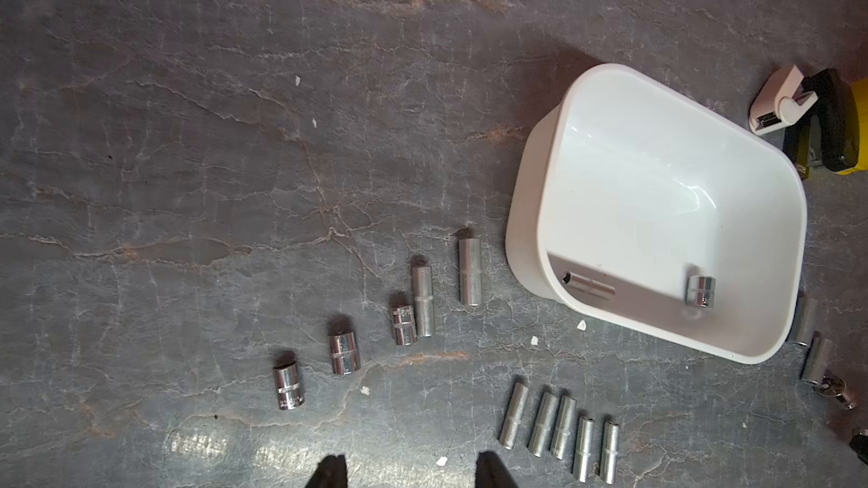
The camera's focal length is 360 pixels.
Suppose the long socket at x=515, y=410 is to be moved into the short socket at x=343, y=341's column of the photo. Is the needed shift toward the right?
no
If a visual-servo error is the short socket at x=343, y=341's pixel position minus the long socket at x=515, y=410's, does the x part of that error point left or right?
left
